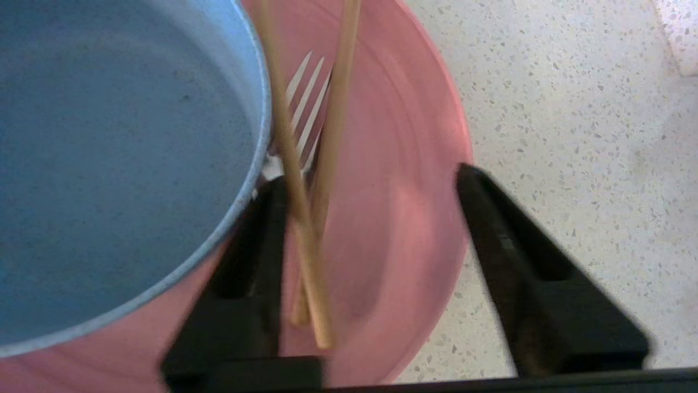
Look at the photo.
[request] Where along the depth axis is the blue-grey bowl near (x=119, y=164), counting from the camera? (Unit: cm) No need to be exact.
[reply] Approx. 13 cm
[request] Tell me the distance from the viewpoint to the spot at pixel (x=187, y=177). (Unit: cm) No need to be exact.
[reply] Approx. 14 cm
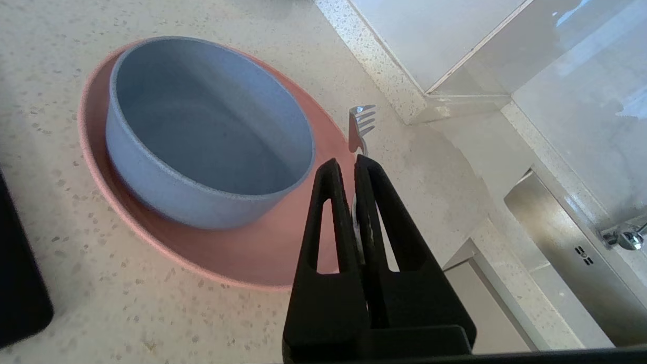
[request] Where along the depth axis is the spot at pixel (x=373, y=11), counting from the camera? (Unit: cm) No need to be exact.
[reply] Approx. 50 cm
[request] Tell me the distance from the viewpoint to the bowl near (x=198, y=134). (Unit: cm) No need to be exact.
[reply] Approx. 24 cm
